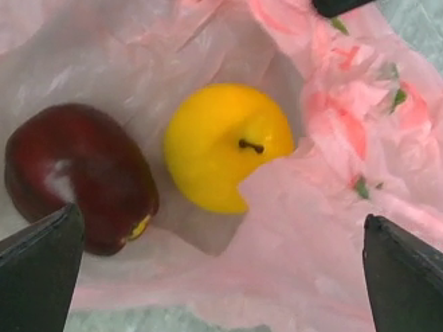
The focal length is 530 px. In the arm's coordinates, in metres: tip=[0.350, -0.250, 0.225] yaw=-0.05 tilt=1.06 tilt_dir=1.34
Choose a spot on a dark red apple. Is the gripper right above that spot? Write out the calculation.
Dark red apple: at (79, 175)
Spot straight below the gripper: (146, 232)
Offset right in the picture ≈ -0.038 m
Offset up in the picture ≈ 0.028 m
Picture right, in the arm's axes = (cos(yaw), sin(yaw)) = (cos(-0.05), sin(-0.05)) = (0.999, -0.050)
Picture up, in the arm's axes = (-sin(yaw), cos(yaw)) = (0.050, 0.999)
Move = offset right · picture right + offset up · picture up = -0.038 · (0.999, -0.050) + 0.028 · (0.050, 0.999) = (-0.037, 0.030) m
Goal = tip + move = (0.350, -0.250) + (-0.037, 0.030) = (0.313, -0.220) m
Distance to move = √((-0.037)² + 0.030²) = 0.048 m
Lined up (within 0.02 m)? 0.048 ≥ 0.02, so no
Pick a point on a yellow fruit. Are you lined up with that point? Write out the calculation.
Yellow fruit: at (226, 148)
Spot straight below the gripper: (146, 232)
Offset right in the picture ≈ 0.043 m
Offset up in the picture ≈ 0.049 m
Picture right, in the arm's axes = (cos(yaw), sin(yaw)) = (cos(-0.05), sin(-0.05)) = (0.999, -0.050)
Picture up, in the arm's axes = (-sin(yaw), cos(yaw)) = (0.050, 0.999)
Move = offset right · picture right + offset up · picture up = 0.043 · (0.999, -0.050) + 0.049 · (0.050, 0.999) = (0.045, 0.047) m
Goal = tip + move = (0.350, -0.250) + (0.045, 0.047) = (0.395, -0.203) m
Distance to move = √(0.045² + 0.047²) = 0.065 m
Lined up (within 0.02 m)? 0.065 ≥ 0.02, so no
